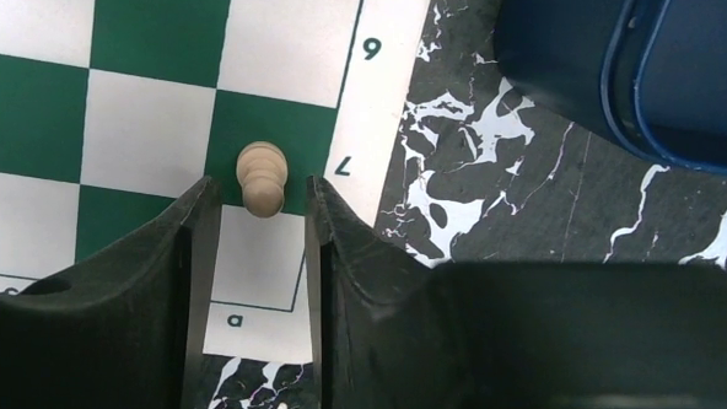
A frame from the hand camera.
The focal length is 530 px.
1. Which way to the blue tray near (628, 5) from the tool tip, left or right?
Right
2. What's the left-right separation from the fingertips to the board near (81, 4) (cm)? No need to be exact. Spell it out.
Five centimetres to the left
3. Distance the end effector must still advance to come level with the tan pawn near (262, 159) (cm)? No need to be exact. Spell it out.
One centimetre
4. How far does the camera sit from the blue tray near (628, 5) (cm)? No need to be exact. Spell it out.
Ten centimetres
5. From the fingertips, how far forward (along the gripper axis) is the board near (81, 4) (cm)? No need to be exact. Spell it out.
Four centimetres
